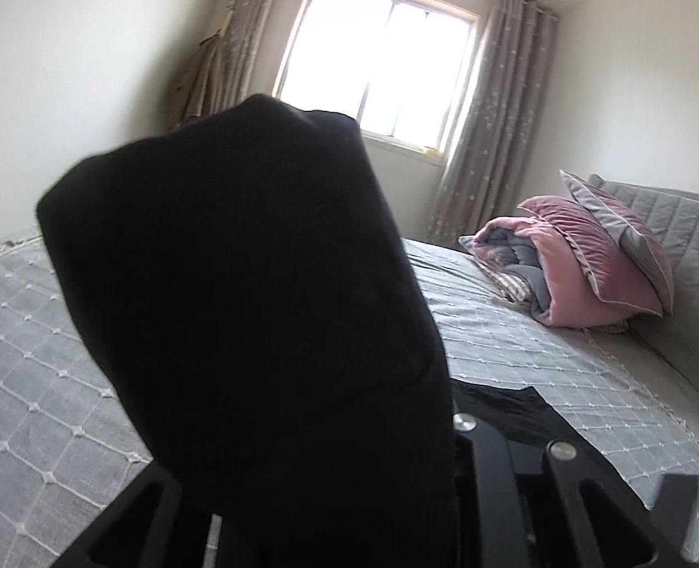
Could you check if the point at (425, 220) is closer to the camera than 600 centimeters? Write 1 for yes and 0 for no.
1
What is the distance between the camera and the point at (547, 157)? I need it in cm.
The depth is 210.0 centimeters.
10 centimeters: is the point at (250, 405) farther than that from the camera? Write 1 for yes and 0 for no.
0
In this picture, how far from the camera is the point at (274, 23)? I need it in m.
2.186 meters or so.
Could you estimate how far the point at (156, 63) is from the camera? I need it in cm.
It's about 167.1 centimeters away.
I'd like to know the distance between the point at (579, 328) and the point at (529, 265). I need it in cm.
It comes to 28.1 centimeters.
